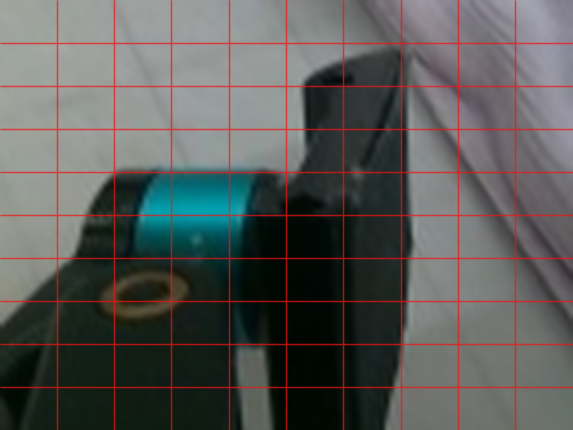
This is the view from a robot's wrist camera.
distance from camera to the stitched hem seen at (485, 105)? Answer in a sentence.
Its depth is about 0.115 meters.

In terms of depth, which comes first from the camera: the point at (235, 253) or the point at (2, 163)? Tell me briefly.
The point at (235, 253), I think.

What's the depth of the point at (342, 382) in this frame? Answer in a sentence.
I'd say 0.076 meters.

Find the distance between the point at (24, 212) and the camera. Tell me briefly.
About 0.121 meters.

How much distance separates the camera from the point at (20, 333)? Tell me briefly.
About 0.077 meters.

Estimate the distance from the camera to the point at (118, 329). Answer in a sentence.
It's roughly 0.070 meters from the lens.

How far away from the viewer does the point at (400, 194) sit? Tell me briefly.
0.091 meters.

